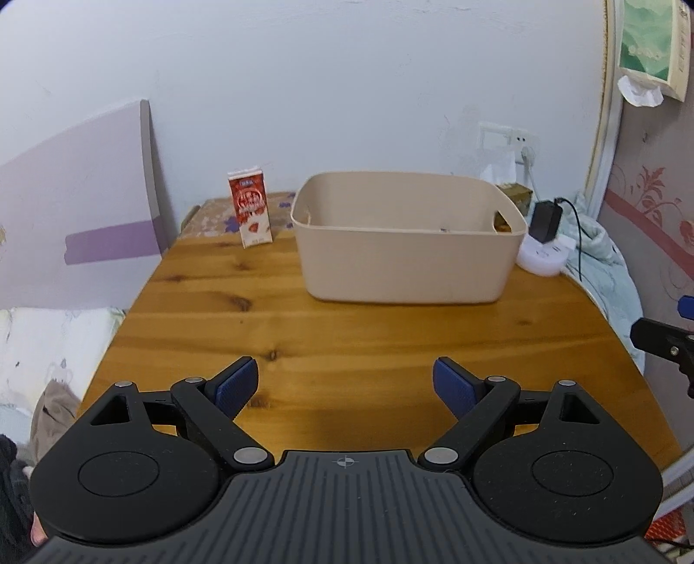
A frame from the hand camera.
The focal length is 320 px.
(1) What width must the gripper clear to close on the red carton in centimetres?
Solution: 5.4 centimeters
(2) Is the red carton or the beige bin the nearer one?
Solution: the beige bin
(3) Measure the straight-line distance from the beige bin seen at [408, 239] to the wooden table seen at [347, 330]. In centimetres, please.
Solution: 13.2 centimeters
